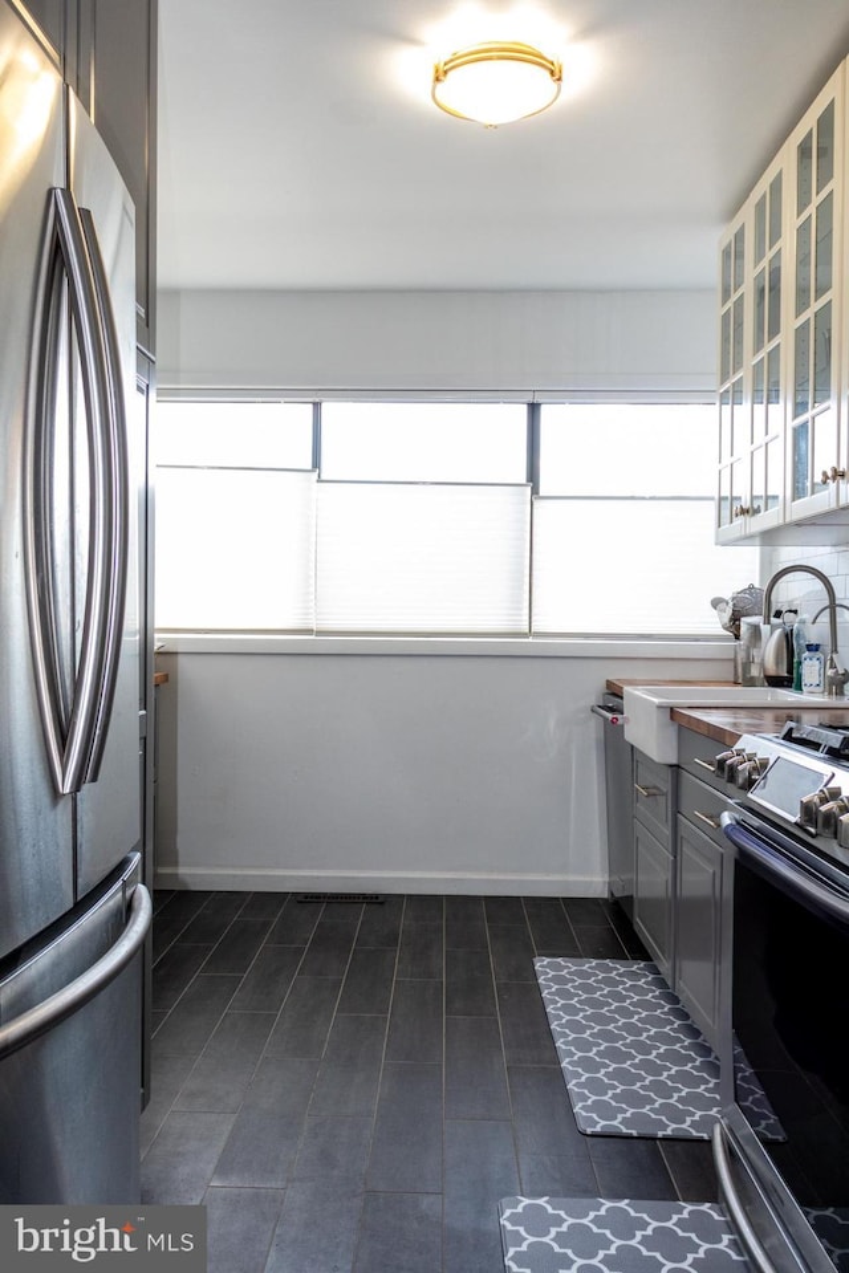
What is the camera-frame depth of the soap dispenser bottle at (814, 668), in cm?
292.8
